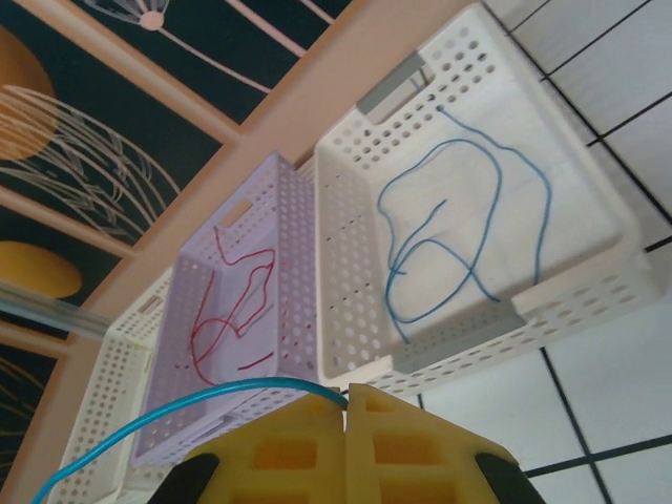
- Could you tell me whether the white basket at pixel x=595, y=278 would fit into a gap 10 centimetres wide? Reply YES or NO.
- NO.
